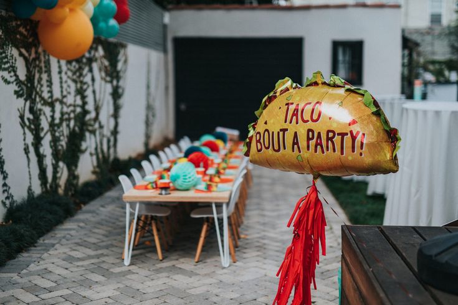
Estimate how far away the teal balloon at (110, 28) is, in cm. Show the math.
Edge pixels: (111, 18), (111, 38)
True span ≈ 26.5 cm
Span in pixels = 38 − 18 = 20 px
Focal length ≈ 560 px
Depth = focal length × true span / span in pixels = 560 × 26.5 / 20 = 742.0 cm
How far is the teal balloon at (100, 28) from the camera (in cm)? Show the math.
Edge pixels: (100, 21), (100, 36)
True span ≈ 20.4 cm
Span in pixels = 36 − 21 = 15 px
Depth = focal length × true span / span in pixels = 560 × 20.4 / 15 = 761.6 cm
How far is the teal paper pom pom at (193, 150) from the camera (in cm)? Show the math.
Edge pixels: (183, 155), (201, 149)
True span ≈ 24.6 cm
Span in pixels = √((201 − 183)² + (155 − 149)²) = 19 px
Depth = focal length × true span / span in pixels = 560 × 24.6 / 19 = 725.1 cm
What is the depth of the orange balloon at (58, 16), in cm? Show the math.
Edge pixels: (44, 13), (68, 13)
True span ≈ 26.8 cm
Span in pixels = 68 − 44 = 24 px
Depth = focal length × true span / span in pixels = 560 × 26.8 / 24 = 625.3 cm
